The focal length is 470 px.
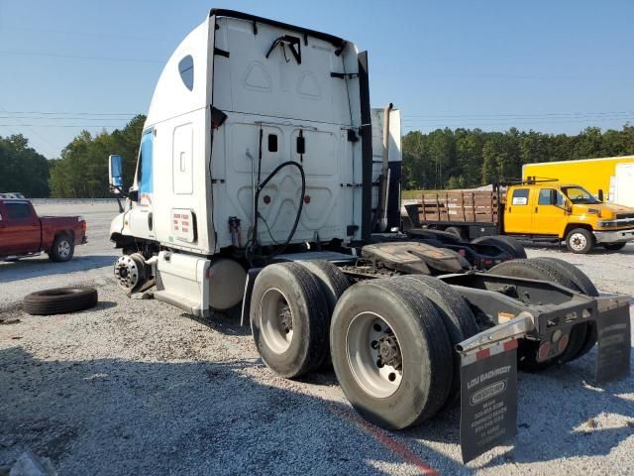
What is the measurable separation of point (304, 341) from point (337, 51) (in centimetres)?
409

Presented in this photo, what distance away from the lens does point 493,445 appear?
9.75 feet

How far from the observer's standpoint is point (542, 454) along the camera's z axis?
3127 mm

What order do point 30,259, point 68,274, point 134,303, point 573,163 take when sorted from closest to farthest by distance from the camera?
point 134,303 → point 68,274 → point 30,259 → point 573,163

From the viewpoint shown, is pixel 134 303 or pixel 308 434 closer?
pixel 308 434

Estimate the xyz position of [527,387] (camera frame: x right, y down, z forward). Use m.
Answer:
(1.88, 1.33, 4.23)

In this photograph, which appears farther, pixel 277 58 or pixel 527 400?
pixel 277 58

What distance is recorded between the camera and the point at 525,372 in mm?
4570

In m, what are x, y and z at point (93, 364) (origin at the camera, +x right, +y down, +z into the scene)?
(-2.35, 1.33, 4.98)

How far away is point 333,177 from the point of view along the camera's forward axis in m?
6.37

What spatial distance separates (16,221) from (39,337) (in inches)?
313

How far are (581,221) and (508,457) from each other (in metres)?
12.9

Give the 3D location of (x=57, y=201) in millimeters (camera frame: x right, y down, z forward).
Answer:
(-28902, -4034, 52781)

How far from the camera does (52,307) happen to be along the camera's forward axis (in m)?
7.18

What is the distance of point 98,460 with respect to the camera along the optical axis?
3148 mm

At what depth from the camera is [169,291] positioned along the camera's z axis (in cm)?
641

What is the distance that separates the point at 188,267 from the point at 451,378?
372cm

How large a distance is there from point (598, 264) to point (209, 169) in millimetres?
10579

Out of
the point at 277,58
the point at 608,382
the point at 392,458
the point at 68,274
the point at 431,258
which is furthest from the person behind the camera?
the point at 68,274

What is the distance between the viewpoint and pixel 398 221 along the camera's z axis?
8312mm

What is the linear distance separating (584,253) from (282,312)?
1234 centimetres

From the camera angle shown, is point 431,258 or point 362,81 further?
point 362,81

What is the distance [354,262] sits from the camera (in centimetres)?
542
